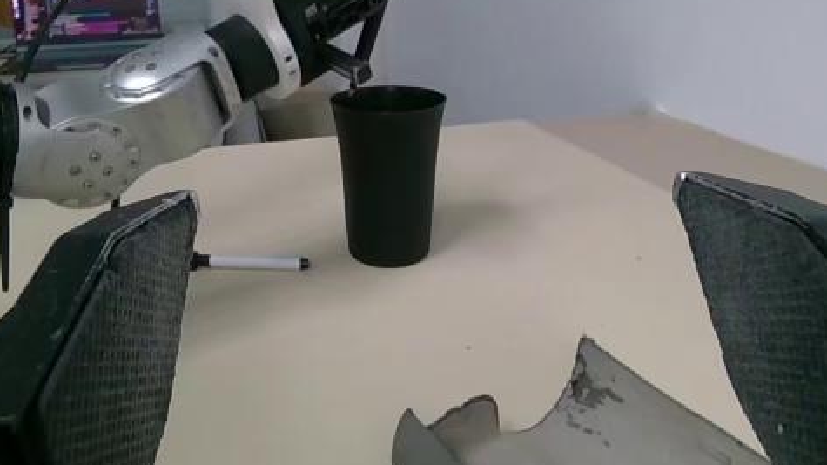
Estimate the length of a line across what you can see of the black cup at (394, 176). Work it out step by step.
Physical span ≈ 6.6 cm
Edges: (342, 176), (436, 176)
Apparent span = 436 - 342 = 94 px
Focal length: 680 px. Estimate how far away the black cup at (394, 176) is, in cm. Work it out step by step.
Distance from the camera = focal length × physical span / apparent span = 680 × 6.6 / 94 = 47.7 cm
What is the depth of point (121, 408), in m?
0.070
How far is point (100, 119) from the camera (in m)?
0.343
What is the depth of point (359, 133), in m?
0.442
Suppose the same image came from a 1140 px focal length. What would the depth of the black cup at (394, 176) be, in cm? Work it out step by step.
Distance from the camera = focal length × physical span / apparent span = 1140 × 6.6 / 94 = 80.0 cm
